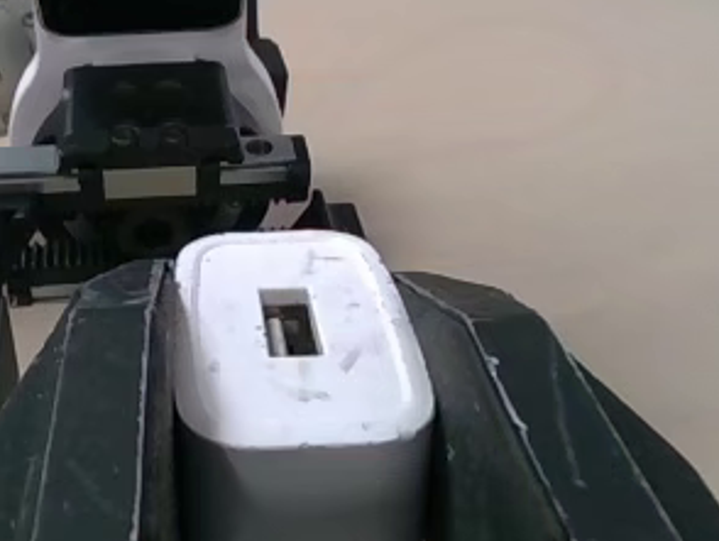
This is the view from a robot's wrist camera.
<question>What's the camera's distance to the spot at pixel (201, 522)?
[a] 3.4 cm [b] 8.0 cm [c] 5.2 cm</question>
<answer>b</answer>
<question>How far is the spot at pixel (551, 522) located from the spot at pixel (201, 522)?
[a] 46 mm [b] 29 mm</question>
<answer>b</answer>
